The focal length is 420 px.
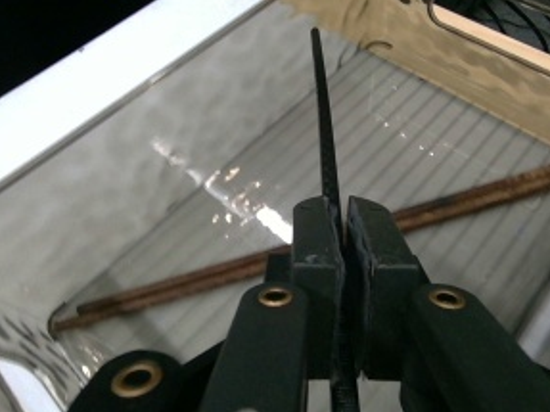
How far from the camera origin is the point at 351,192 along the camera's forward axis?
21.6cm

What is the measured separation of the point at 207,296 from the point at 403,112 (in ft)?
0.49

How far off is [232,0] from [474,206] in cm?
22.8

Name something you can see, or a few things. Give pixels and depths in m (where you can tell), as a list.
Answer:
- thin black chopstick (324, 114)
- brown chopstick (250, 269): 0.194 m

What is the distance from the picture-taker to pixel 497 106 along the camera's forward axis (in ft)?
0.75

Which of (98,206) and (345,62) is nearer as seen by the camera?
(98,206)

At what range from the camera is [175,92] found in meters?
0.18

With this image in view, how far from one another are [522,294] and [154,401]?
0.581 feet

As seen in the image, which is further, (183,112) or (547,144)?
(547,144)

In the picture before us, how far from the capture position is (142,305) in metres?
0.20

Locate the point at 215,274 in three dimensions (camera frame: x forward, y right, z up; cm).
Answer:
(19.6, -2.7, -3.2)

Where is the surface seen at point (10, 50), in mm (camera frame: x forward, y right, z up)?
(325, -202, 119)

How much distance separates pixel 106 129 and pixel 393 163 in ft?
0.47

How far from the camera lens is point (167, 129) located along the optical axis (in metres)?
0.19

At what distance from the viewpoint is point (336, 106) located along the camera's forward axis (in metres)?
0.25

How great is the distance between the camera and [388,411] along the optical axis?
6.41 inches

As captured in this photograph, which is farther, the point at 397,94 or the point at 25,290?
the point at 397,94

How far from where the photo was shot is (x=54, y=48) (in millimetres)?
338
